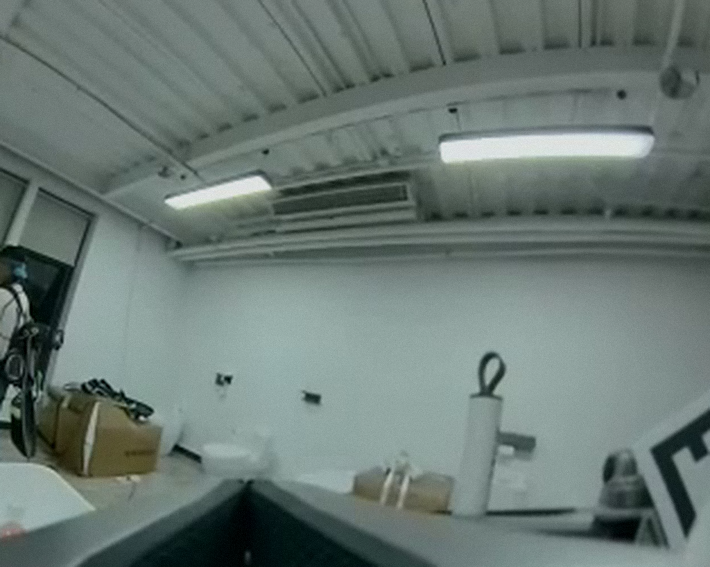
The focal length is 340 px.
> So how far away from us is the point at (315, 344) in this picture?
Approx. 319 centimetres.
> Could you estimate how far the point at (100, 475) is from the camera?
Approx. 185 centimetres.
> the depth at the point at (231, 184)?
Approx. 238 centimetres.
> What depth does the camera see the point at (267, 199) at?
Approx. 319 centimetres.
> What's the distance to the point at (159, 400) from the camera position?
Approx. 350 centimetres.
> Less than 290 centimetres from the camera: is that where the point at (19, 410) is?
Yep.
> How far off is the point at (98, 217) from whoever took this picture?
Approx. 293 centimetres.
